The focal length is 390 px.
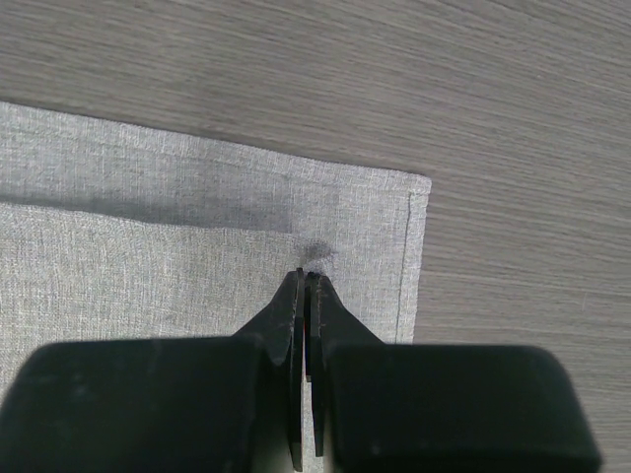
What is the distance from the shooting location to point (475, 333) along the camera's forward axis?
9.22 inches

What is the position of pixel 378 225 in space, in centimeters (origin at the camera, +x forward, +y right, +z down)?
(20.8, 3.3, -0.6)

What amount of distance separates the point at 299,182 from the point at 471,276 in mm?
118

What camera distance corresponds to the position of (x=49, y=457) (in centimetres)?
2.8

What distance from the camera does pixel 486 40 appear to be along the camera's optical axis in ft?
0.692

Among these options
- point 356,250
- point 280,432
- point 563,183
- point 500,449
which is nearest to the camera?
point 500,449

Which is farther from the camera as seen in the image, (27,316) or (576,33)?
(576,33)

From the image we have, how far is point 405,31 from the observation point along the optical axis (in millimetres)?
198

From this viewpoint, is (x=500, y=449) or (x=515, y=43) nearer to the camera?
(x=500, y=449)

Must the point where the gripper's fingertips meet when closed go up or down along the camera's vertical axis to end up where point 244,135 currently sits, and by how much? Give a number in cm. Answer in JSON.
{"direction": "up", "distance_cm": 6.6}

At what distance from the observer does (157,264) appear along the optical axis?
175mm

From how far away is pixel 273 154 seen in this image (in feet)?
0.617

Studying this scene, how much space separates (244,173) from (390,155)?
0.255 ft

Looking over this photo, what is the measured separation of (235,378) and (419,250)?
193mm

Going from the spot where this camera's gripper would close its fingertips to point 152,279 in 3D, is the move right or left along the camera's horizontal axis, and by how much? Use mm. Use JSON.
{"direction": "left", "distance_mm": 73}

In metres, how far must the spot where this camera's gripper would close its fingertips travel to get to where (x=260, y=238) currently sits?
0.042

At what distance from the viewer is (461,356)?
3.3 centimetres

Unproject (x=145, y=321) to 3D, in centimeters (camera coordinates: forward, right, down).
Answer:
(17.9, -8.0, 4.0)

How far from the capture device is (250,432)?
1.40 inches

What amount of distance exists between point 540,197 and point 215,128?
19.4 centimetres

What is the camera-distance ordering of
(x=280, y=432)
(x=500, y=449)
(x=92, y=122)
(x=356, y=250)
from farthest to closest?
(x=356, y=250) → (x=92, y=122) → (x=280, y=432) → (x=500, y=449)

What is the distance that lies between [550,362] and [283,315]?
70mm

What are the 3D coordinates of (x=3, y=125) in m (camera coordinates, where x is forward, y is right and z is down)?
(0.158, -0.130, -0.046)

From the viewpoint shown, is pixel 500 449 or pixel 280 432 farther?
pixel 280 432

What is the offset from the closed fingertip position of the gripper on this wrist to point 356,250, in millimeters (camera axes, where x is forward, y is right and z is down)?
(57, 24, -10)

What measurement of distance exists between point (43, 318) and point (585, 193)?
1.010ft

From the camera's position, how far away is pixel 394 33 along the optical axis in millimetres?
197
